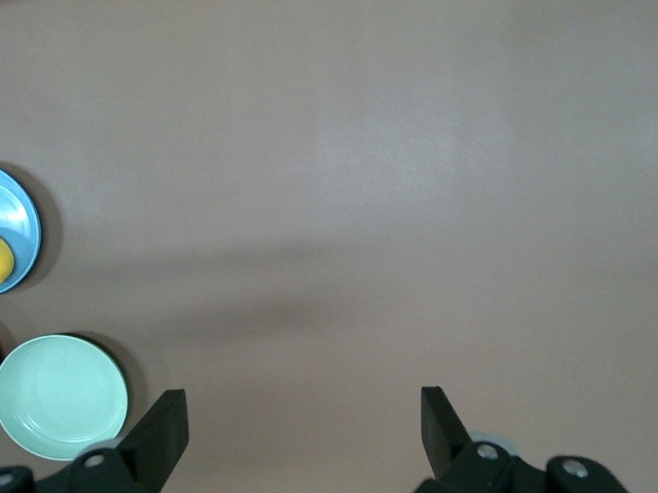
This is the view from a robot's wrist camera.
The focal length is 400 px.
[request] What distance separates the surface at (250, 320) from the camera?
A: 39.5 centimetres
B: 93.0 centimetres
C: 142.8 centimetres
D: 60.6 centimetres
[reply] D
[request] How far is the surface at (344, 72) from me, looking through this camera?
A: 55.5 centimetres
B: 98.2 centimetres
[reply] A
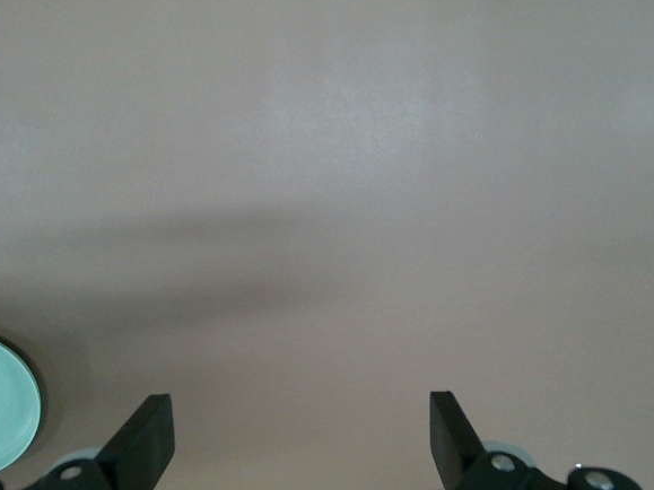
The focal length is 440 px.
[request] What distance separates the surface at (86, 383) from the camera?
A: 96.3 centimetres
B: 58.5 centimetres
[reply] B
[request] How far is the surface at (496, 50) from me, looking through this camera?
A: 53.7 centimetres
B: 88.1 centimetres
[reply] A
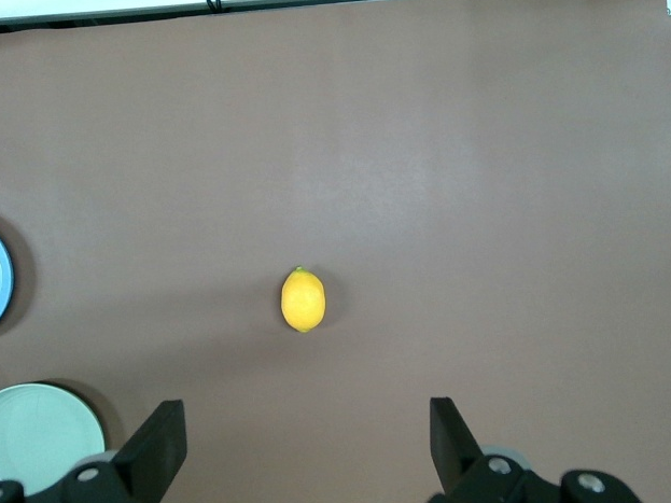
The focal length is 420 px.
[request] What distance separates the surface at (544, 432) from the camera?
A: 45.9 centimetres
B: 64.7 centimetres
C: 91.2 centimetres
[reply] B
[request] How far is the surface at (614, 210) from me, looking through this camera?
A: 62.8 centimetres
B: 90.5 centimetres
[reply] A
